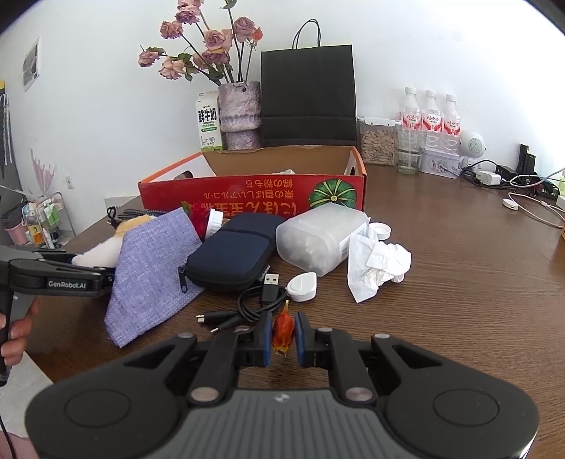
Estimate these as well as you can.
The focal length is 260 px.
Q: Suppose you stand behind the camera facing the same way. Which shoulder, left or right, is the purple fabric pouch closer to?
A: left
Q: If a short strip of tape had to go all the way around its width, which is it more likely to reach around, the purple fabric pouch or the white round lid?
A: the white round lid
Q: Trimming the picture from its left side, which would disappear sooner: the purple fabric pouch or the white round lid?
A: the purple fabric pouch
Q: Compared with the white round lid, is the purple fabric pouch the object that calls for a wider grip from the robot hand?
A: yes
